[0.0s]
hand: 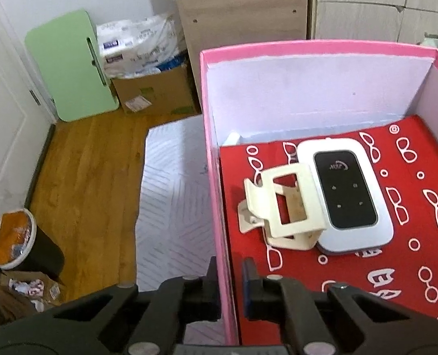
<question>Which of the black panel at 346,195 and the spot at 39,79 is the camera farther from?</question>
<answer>spot at 39,79</answer>
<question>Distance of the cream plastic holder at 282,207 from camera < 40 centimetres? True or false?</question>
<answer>True.</answer>
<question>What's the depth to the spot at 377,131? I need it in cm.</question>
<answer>23.4</answer>
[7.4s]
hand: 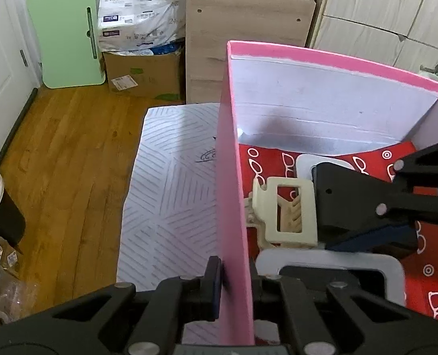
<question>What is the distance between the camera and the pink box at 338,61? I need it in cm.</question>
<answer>19.7</answer>
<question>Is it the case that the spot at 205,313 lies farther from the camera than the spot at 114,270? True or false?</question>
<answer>False.</answer>
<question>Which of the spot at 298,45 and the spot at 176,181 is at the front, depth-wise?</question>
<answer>spot at 176,181</answer>
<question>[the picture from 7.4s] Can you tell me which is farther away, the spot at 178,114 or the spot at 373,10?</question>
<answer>spot at 373,10</answer>
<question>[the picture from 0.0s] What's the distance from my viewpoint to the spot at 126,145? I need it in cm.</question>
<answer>126.3</answer>
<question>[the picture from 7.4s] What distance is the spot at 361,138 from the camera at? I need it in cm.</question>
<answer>25.2</answer>
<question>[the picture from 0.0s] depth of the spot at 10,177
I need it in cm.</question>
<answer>105.6</answer>
